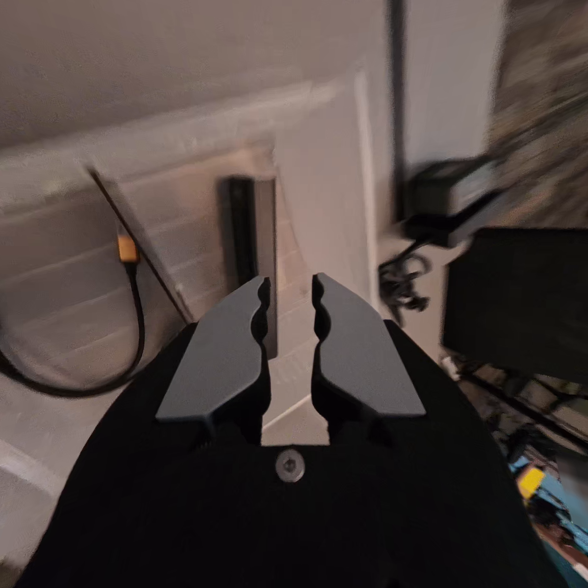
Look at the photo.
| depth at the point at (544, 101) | 156.9 cm. |
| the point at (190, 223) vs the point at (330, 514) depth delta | 16.8 cm. |
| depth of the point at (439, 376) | 7.3 cm. |
